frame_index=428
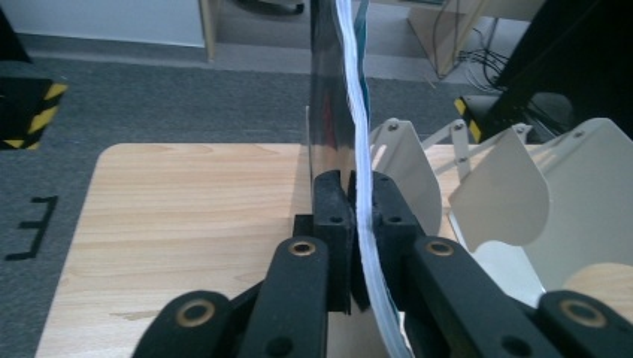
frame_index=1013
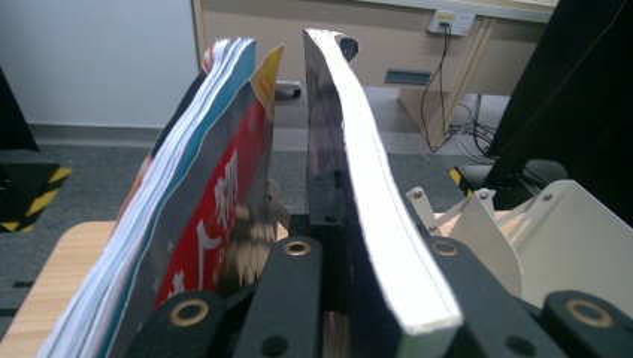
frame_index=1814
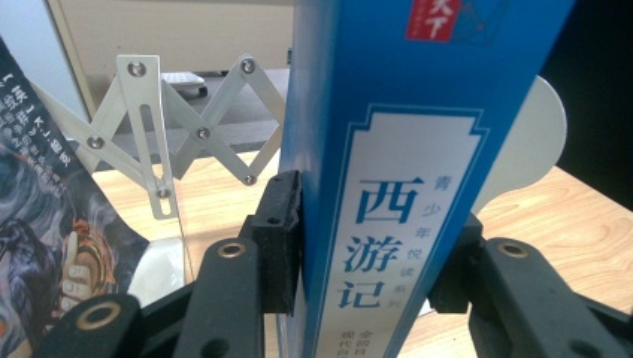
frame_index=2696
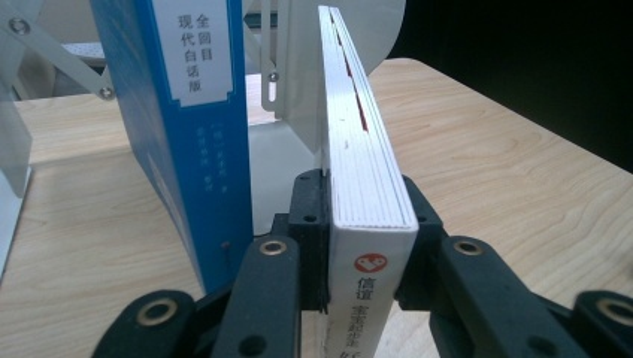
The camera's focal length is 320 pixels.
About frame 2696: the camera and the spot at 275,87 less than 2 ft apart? yes
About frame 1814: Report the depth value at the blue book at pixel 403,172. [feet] 0.2
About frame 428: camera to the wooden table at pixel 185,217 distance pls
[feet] 1.2
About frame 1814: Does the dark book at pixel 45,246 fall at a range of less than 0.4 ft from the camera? no
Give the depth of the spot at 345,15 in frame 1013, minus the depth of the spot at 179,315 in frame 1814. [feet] 4.0
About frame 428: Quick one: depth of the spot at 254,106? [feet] 4.5
